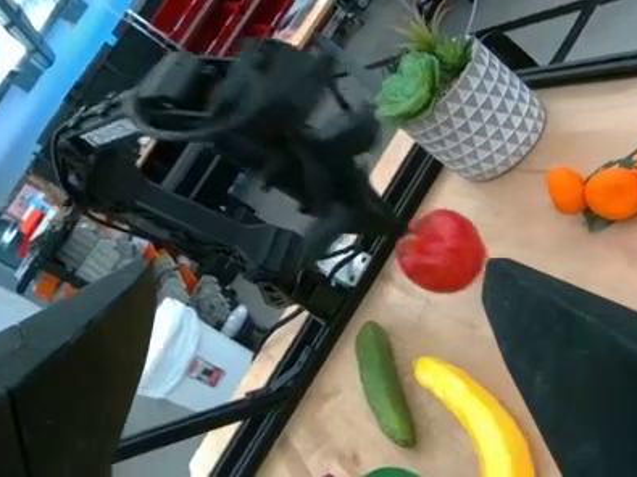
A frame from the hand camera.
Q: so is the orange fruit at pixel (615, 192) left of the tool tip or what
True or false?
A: false
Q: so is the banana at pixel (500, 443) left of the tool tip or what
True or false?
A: false
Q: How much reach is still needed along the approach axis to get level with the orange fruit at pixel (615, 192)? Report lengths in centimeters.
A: approximately 30.3 cm
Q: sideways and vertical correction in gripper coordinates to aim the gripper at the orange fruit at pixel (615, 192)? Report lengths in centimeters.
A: right: 27.4 cm, then down: 9.6 cm
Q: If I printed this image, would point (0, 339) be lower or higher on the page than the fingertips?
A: lower
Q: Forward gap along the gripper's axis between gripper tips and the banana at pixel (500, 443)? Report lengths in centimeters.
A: approximately 20.2 cm
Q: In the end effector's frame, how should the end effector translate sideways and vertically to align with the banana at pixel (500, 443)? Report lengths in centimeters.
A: right: 16.4 cm, then down: 26.0 cm
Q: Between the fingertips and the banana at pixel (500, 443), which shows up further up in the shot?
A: the fingertips
